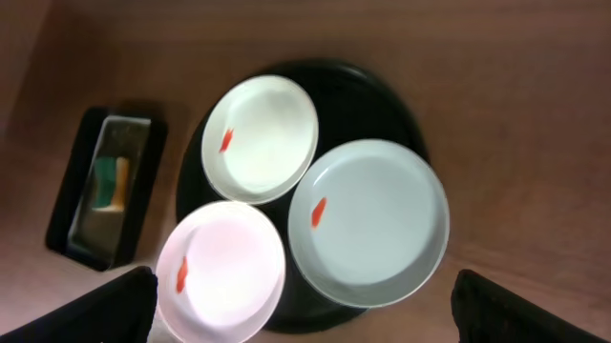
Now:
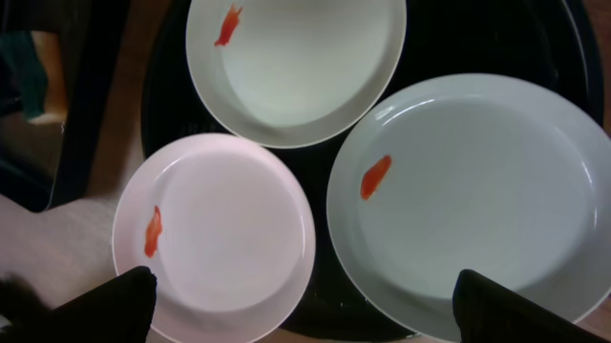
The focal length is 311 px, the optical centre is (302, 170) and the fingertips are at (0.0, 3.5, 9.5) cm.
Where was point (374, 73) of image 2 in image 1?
[308, 150]
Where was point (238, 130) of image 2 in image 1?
[233, 197]
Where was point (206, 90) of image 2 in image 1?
[215, 177]
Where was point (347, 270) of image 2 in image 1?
[308, 276]
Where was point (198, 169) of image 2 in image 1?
[210, 228]
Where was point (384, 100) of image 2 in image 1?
[313, 163]
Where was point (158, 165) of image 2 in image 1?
[185, 228]
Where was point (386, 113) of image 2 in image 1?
[317, 171]
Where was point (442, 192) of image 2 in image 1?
[359, 214]
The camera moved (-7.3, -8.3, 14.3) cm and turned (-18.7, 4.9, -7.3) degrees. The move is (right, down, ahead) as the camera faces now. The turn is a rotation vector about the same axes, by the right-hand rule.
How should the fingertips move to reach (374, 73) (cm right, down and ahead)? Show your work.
In image 1: (308, 150)
Lens distortion: small
With the camera's turn undone = (308, 150) rotated by (18.7, -4.9, 7.3) degrees = (290, 41)
Disparity in x = 290 - 374 = -84 px
Pixels from centre = 290 - 302 = -12 px
Depth = (focal length · move right - pixels from centre · move ahead) / disparity = (311 · (-7.3) - (-12) · 14.3) / (-84) = (-2270.3 - (-171.6)) / (-84) = -2098.7 / (-84) = 25.0 cm
Right of the camera = (x - centre x) · depth / focal length = (374 - 302) · 25.0 / 311 = 5.8 cm
Down from the camera = (y - centre y) · depth / focal length = (73 - 170) · 25.0 / 311 = -7.8 cm
Offset = (right, down, depth) - fingertips = (5.8, -7.8, 25.0) - (0.0, 3.5, 9.5) = (5.8, -11.3, 15.5) cm
If I closed now, would that point be between the fingertips? no
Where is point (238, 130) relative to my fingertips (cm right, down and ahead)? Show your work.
In image 1: (233, 197)
Lens distortion: small
With the camera's turn undone = (233, 197) rotated by (18.7, -4.9, 7.3) degrees = (205, 82)
Disparity in y = 82 - 130 = -48 px
Pixels from centre = 82 - 170 = -88 px
Depth = (focal length · move down - pixels from centre · move ahead) / disparity = (311 · (-8.3) - (-88) · 14.3) / (-48) = (-2581.3 - (-1258.4)) / (-48) = -1322.9 / (-48) = 27.6 cm
Right of the camera = (x - centre x) · depth / focal length = (238 - 302) · 27.6 / 311 = -5.7 cm
Down from the camera = (y - centre y) · depth / focal length = (130 - 170) · 27.6 / 311 = -3.5 cm
Offset = (right, down, depth) - fingertips = (-5.7, -3.5, 27.6) - (0.0, 3.5, 9.5) = (-5.7, -7.0, 18.1) cm
If I closed now, would that point be between the fingertips? no
